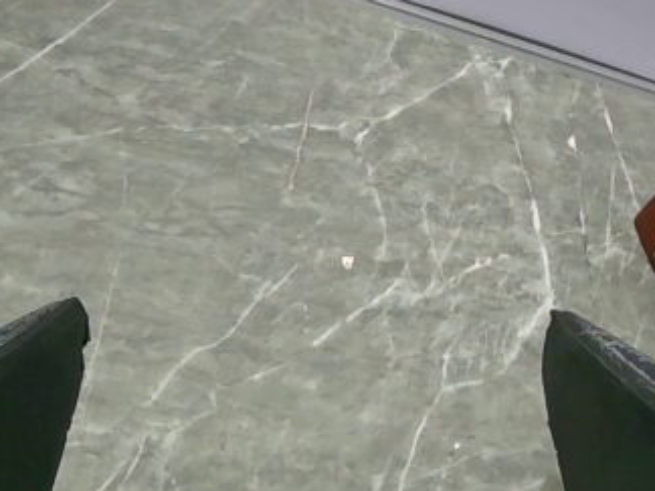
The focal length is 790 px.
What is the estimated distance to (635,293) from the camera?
0.573 metres

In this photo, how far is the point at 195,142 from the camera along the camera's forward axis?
21.43 inches

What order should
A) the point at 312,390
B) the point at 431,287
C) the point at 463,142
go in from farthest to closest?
the point at 463,142 → the point at 431,287 → the point at 312,390

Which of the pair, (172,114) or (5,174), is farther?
(172,114)

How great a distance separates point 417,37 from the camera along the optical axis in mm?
680

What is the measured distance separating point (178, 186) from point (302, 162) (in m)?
0.091

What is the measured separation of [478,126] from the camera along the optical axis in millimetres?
633

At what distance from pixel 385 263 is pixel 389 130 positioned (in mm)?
126

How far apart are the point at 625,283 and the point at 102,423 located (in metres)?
0.378

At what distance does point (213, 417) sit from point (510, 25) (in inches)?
18.78

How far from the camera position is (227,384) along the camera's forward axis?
1.464 ft

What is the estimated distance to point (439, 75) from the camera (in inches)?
25.91

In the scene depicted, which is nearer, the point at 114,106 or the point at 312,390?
the point at 312,390

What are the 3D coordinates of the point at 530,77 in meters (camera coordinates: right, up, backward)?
(0.179, 0.148, -0.691)

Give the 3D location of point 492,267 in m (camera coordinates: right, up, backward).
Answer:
(0.115, -0.015, -0.550)

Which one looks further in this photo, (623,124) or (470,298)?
(623,124)

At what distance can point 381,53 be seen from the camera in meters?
0.653

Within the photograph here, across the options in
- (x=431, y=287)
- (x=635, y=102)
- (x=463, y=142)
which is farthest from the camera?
(x=635, y=102)

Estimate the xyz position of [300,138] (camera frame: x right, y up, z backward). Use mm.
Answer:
(-19, 78, -572)

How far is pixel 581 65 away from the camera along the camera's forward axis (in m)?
0.731

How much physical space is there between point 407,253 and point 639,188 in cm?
23.5

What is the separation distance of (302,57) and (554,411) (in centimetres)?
52.1

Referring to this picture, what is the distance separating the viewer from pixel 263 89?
592 millimetres
